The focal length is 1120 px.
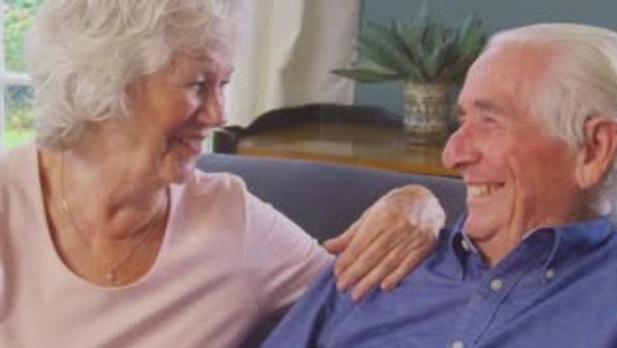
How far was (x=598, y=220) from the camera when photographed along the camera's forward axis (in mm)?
1404

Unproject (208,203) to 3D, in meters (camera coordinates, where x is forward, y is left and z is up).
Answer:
(1.55, 0.14, -0.04)

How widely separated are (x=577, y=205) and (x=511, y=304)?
17 centimetres

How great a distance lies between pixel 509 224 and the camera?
4.69ft

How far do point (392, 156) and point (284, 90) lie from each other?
655 mm

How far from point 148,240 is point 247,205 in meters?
0.15

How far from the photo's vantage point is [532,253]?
137 cm

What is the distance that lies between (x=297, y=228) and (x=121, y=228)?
0.86 ft

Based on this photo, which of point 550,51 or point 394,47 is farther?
point 394,47

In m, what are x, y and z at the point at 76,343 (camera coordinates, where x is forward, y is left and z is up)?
(1.43, 0.30, -0.22)

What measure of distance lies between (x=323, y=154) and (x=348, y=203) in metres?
0.75

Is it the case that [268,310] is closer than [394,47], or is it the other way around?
[268,310]

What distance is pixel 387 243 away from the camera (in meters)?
1.48

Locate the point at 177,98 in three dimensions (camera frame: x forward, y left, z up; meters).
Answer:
(1.44, 0.17, 0.10)

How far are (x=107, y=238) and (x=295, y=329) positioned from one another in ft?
0.92

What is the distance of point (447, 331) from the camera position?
1395 millimetres

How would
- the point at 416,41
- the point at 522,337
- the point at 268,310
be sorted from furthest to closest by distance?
the point at 416,41 → the point at 268,310 → the point at 522,337

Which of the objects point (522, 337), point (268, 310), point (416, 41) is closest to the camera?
point (522, 337)

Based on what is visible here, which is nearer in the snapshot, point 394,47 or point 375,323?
point 375,323

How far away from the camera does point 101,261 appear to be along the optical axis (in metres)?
1.49

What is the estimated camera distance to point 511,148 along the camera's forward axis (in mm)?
1416

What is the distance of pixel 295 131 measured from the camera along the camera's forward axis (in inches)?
114

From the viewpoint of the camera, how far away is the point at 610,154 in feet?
4.59
